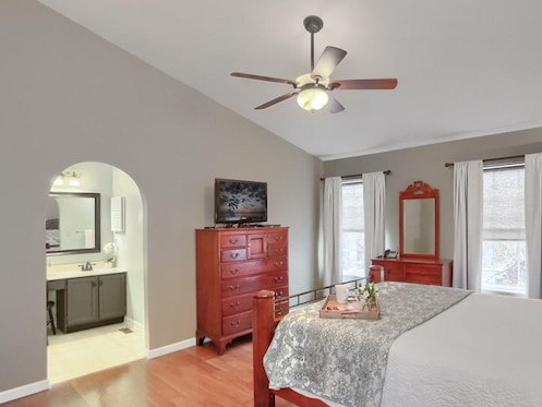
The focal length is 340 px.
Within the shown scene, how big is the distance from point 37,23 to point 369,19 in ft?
9.54

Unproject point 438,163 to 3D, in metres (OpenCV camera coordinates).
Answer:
(2.34, -0.56, 4.58)

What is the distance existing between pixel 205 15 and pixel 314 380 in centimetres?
292

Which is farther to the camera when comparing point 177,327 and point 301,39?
point 177,327

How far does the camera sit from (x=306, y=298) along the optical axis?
18.6 ft

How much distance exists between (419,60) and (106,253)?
4.74 meters

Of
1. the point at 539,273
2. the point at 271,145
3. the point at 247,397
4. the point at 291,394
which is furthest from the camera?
the point at 271,145

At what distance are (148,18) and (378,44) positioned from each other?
204 centimetres

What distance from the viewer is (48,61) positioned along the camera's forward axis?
10.8 feet

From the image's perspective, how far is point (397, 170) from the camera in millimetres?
5012

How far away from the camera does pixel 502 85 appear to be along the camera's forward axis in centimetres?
319

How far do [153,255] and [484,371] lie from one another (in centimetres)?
329

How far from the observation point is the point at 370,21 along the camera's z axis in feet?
8.79

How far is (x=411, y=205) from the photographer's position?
4.81 metres

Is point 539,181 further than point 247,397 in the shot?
Yes

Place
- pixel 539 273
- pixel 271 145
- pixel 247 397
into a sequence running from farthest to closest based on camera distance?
pixel 271 145, pixel 539 273, pixel 247 397

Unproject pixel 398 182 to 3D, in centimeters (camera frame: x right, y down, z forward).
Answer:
(192, -31, 499)

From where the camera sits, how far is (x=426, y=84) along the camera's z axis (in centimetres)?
337

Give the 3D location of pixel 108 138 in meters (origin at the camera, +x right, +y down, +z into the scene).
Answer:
(-1.65, -0.67, 3.62)

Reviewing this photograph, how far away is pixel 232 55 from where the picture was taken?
3.41 metres

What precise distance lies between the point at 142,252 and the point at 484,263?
432cm

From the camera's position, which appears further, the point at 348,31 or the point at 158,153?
the point at 158,153

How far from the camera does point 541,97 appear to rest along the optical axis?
3.30 m
